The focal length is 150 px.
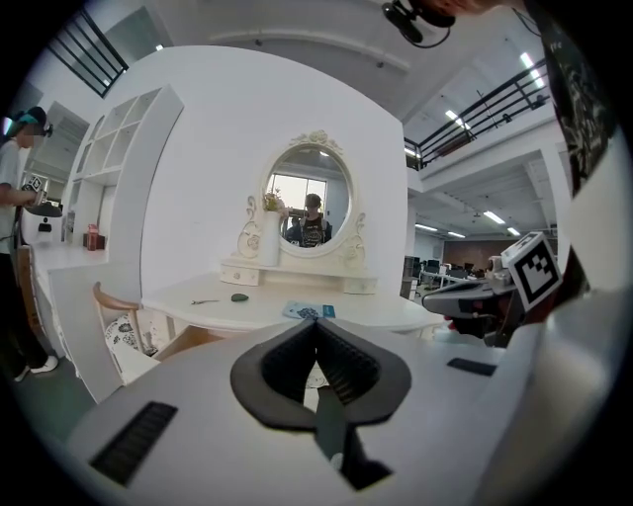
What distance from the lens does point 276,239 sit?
0.646 meters

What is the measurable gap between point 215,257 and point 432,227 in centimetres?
648.6

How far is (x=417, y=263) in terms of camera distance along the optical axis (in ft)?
15.924

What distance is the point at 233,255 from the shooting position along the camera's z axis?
68.5 centimetres

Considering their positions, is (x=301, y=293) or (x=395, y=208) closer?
(x=301, y=293)

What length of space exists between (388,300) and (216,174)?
1.081m

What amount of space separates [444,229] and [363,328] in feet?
22.944

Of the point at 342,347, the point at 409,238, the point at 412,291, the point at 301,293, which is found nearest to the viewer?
the point at 342,347

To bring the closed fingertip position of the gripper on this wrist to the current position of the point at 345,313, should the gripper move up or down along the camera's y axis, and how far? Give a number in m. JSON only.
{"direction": "down", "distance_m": 0.152}

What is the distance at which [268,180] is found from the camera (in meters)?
0.708

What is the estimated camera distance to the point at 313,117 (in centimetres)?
73.0

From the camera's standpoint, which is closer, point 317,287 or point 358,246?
point 317,287

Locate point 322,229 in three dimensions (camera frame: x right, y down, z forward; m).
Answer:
(0.040, -0.104, 0.786)

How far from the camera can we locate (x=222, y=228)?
27.17 inches

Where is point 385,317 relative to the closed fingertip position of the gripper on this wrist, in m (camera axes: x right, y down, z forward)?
(0.219, 0.170, 0.323)

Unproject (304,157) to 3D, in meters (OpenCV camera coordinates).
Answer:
(-0.063, -0.516, 0.759)

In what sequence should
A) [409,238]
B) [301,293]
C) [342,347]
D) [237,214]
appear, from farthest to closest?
[409,238]
[237,214]
[301,293]
[342,347]

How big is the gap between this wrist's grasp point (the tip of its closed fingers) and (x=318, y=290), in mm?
574

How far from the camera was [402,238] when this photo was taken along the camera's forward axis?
0.878 meters

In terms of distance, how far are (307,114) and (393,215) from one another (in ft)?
2.717

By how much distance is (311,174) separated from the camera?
77.1 centimetres

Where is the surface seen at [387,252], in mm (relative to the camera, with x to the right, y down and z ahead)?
(433, 20, 846)

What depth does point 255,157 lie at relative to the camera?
2.292 feet

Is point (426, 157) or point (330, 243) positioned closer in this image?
point (330, 243)

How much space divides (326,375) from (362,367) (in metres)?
0.042

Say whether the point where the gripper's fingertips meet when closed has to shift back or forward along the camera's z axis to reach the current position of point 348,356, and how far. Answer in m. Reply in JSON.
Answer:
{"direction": "back", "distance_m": 0.040}

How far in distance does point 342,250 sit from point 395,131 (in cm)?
101.0
